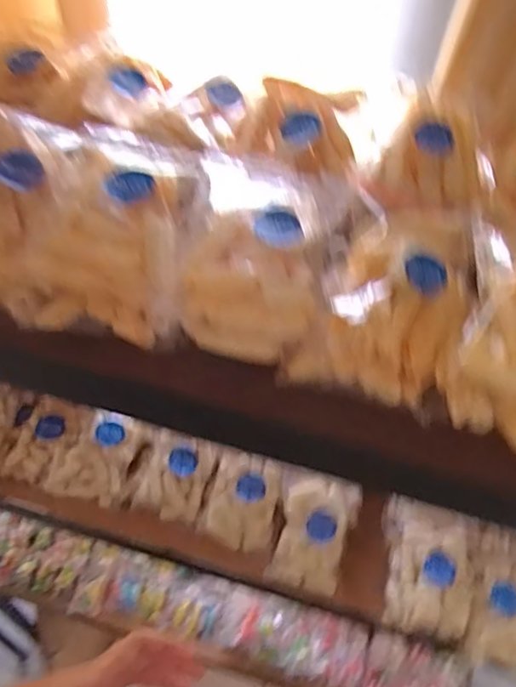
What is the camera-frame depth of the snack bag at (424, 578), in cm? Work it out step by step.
Edges: (432, 505), (422, 633)
Physical size across the line of sight ≈ 12.5 cm
Size in the image = √((432 − 422)² + (633 − 505)²) = 128 px
Focal length ≈ 590 px
Distance = focal length × physical size ÷ size in the image = 590 × 12.5 ÷ 128 = 57.6 cm
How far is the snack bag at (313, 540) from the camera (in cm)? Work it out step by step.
Edges: (325, 475), (295, 588)
Physical size across the line of sight ≈ 11.6 cm
Size in the image = √((325 − 295)² + (588 − 475)²) = 117 px
Distance = focal length × physical size ÷ size in the image = 590 × 11.6 ÷ 117 = 58.5 cm
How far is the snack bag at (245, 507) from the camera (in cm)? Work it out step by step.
Edges: (252, 454), (233, 549)
Physical size across the line of sight ≈ 9.8 cm
Size in the image = √((252 − 233)² + (549 − 454)²) = 97 px
Distance = focal length × physical size ÷ size in the image = 590 × 9.8 ÷ 97 = 59.6 cm
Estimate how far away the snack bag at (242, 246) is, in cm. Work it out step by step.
Edges: (251, 158), (251, 362)
Physical size across the line of sight ≈ 13.0 cm
Size in the image = 362 − 158 = 204 px
Distance = focal length × physical size ÷ size in the image = 590 × 13.0 ÷ 204 = 37.6 cm
